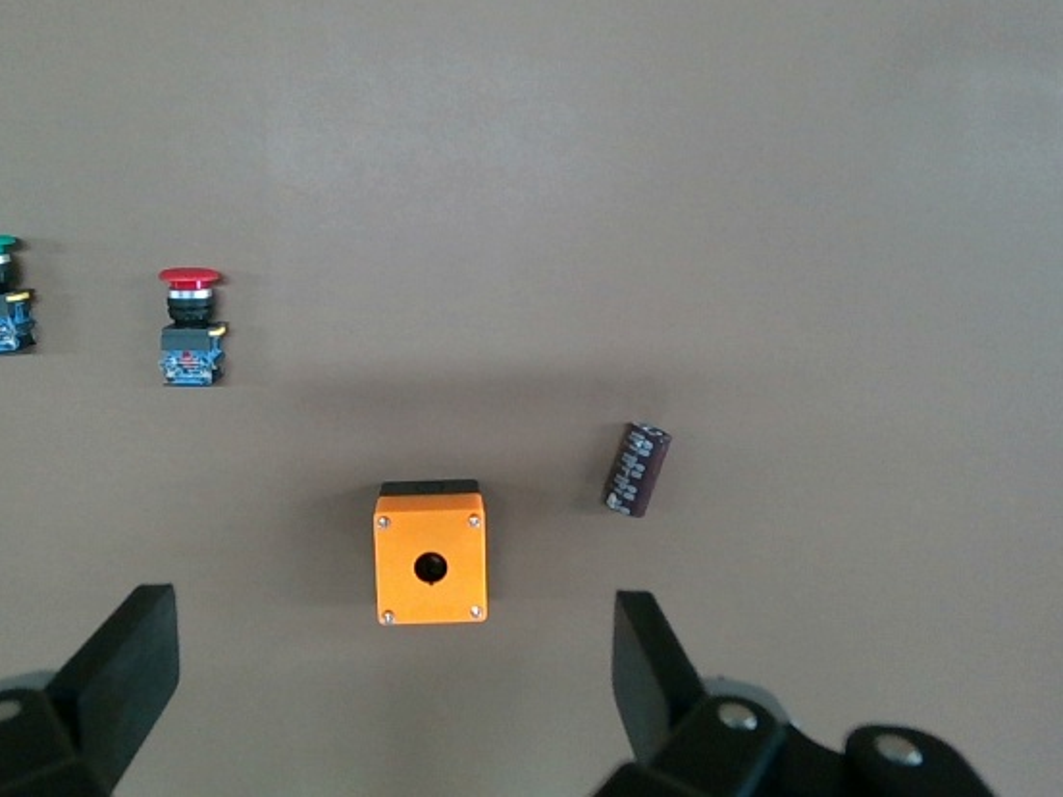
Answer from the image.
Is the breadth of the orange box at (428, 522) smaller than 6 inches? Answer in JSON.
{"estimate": true}
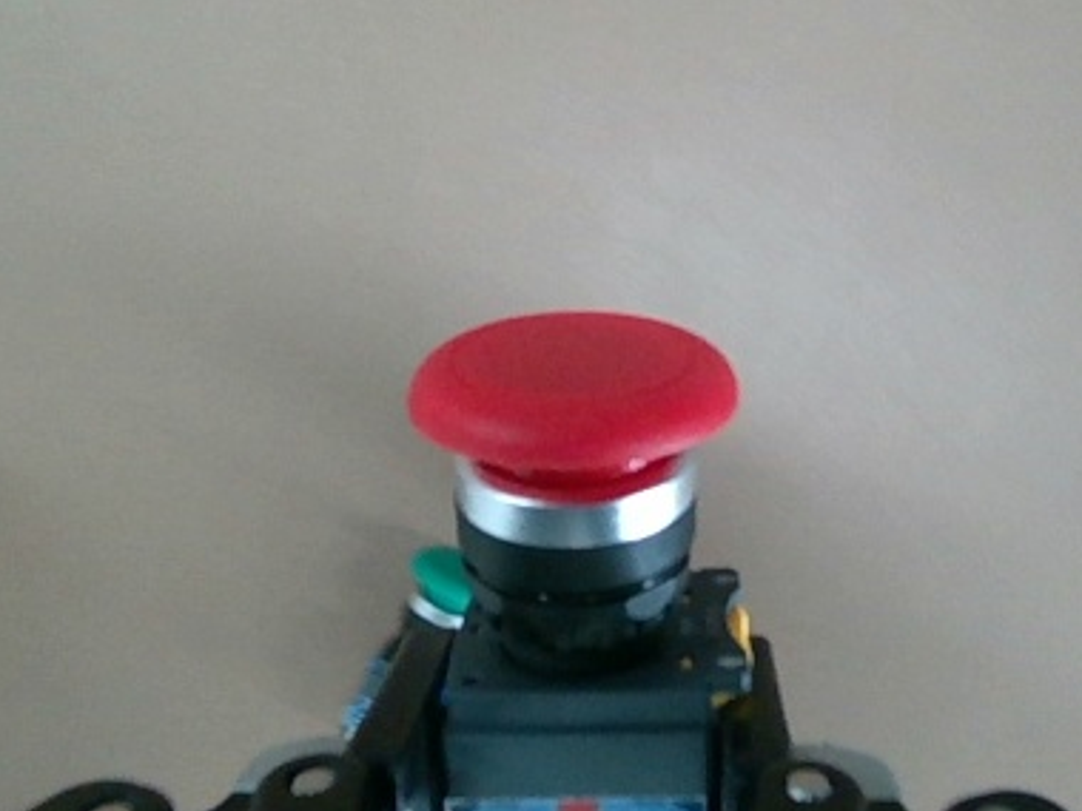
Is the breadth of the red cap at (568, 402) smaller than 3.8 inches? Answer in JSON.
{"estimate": true}
